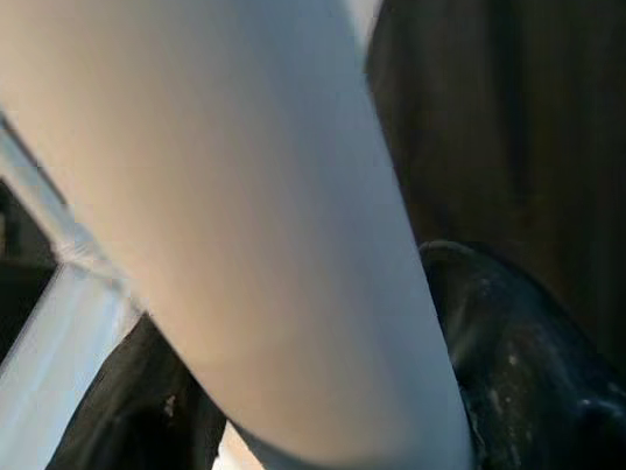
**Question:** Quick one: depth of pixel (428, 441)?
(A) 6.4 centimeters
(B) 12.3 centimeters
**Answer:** (A)

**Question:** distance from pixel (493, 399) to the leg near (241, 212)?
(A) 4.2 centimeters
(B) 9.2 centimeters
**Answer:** (A)

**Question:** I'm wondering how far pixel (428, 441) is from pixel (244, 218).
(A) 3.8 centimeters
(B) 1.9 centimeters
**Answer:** (A)

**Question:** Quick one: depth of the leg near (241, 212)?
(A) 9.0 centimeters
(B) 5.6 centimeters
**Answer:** (B)

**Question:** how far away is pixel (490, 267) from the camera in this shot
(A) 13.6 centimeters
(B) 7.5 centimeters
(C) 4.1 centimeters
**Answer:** (B)

